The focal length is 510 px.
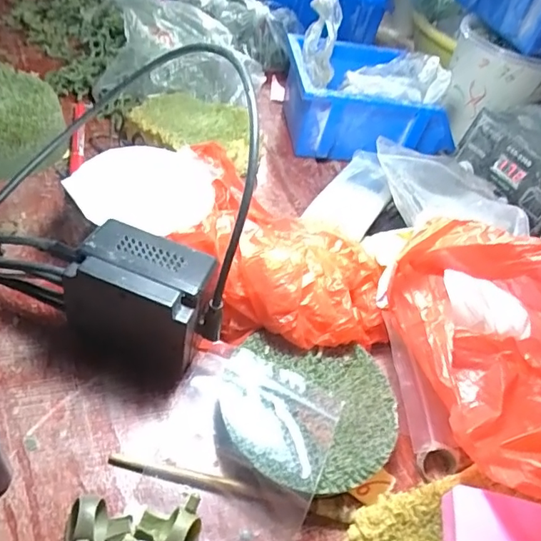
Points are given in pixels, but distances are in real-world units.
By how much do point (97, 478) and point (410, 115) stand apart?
1.388ft

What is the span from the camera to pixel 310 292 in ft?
1.071

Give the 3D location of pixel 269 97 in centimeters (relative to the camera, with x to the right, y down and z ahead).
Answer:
(-0.1, -21.3, 61.8)

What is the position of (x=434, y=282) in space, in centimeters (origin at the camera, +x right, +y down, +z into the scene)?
(10.6, 0.8, 32.8)

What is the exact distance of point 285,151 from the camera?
0.529 meters

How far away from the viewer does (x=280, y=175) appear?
501 mm

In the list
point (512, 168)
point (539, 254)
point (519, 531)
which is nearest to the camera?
point (519, 531)

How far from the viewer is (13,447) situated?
0.280 meters

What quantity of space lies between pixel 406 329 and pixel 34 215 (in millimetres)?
289

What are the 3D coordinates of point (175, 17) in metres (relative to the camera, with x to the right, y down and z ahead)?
(-0.107, -0.287, 0.567)

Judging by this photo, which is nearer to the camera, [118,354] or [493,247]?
[493,247]

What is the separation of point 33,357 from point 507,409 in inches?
11.17

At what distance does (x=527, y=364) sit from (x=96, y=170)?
315mm

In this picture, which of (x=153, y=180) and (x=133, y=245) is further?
(x=153, y=180)

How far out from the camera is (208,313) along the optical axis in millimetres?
302

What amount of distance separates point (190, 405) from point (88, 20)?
472 millimetres

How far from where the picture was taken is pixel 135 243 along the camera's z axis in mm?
297

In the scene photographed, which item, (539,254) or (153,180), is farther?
(153,180)

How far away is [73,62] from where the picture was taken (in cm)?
52.3

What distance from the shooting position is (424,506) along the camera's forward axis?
0.265m

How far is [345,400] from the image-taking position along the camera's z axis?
0.316 m

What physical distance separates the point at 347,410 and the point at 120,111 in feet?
1.109

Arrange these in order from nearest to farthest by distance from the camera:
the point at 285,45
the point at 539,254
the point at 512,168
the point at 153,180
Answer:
the point at 539,254 < the point at 153,180 < the point at 512,168 < the point at 285,45
